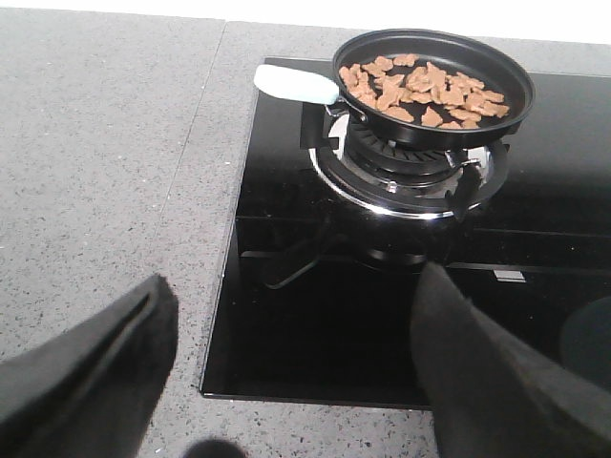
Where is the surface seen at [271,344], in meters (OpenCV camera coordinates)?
(-0.023, 0.090, 0.307)

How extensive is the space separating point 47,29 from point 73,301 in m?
0.438

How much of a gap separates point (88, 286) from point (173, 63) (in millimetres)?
319

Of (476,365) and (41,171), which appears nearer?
(476,365)

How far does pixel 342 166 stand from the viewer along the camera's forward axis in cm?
41.1

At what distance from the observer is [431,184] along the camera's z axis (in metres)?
0.398

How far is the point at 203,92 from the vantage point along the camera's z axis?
1.702 ft

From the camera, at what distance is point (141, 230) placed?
37.5 centimetres

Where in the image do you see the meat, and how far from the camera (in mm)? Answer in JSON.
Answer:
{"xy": [424, 92], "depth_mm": 395}

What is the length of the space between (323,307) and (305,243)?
5.9cm

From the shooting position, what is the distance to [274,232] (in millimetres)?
376

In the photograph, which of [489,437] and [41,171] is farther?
[41,171]

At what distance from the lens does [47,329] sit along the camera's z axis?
31.1 cm

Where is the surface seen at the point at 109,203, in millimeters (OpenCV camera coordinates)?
(-165, -4, 393)

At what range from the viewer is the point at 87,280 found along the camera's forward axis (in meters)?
0.339

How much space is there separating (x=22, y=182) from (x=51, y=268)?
0.352 feet

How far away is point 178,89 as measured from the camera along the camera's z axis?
1.709 feet

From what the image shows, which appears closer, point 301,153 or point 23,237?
point 23,237
